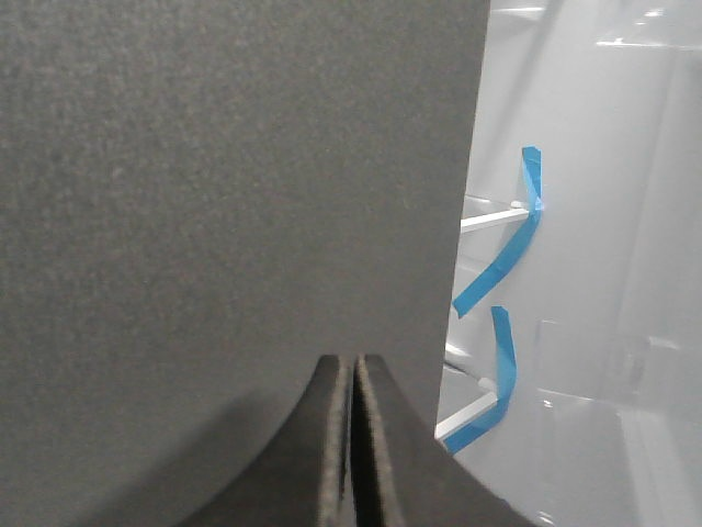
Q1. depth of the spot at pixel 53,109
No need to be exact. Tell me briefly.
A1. Approximately 110 millimetres.

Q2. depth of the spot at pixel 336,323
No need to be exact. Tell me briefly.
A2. Approximately 209 millimetres.

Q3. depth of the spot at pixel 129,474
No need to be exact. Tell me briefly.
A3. Approximately 153 millimetres.

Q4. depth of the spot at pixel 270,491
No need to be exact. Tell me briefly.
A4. Approximately 66 millimetres.

